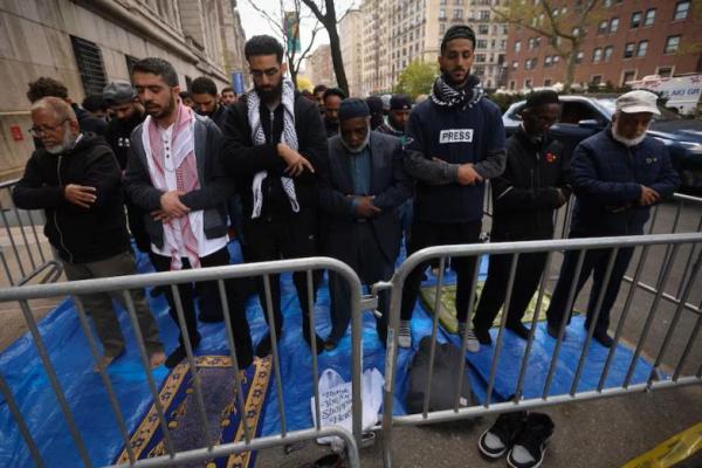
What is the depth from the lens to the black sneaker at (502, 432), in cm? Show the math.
Edge pixels: (514, 411), (488, 459)
Real size across the line of sight ≈ 31.6 cm
Size in pixels = √((514 - 488)² + (459 - 411)²) = 55 px
Focal length ≈ 370 px
Distance from the camera = focal length × real size / size in pixels = 370 × 31.6 / 55 = 212.6 cm
